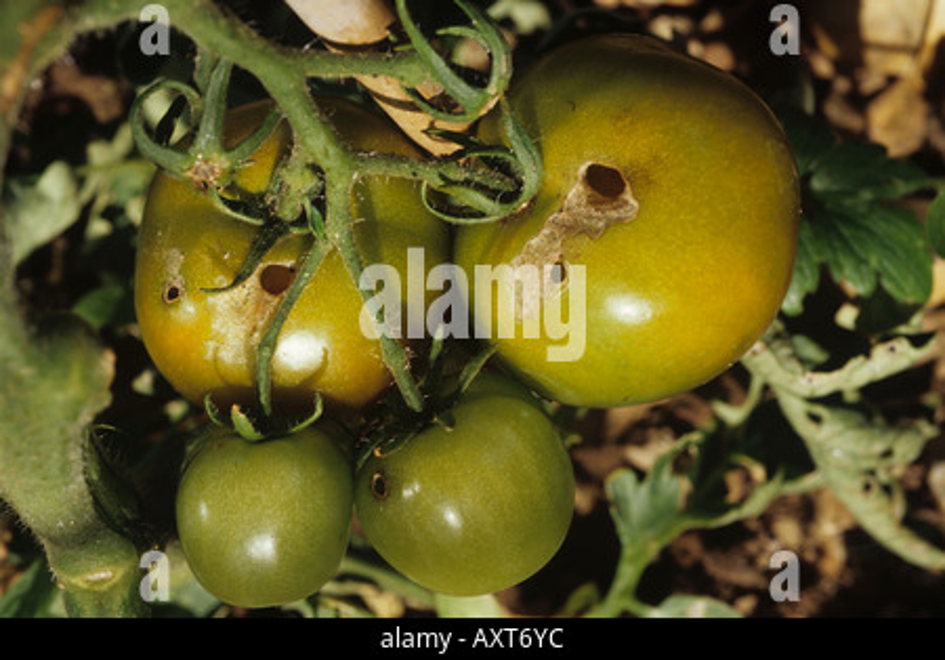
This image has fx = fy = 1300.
**Question:** Depth reading at the tomato fruit with hole at [635, 225]?
**Answer:** 23.1 centimetres

**Question:** Is the camera closer to the spot at [857, 419] than to the spot at [584, 133]? True or false?
**Answer:** False

**Question:** Please estimate how far the tomato fruit with hole at [635, 225] lies from the tomato cluster at [490, 459].
**Answer:** 4.9 centimetres

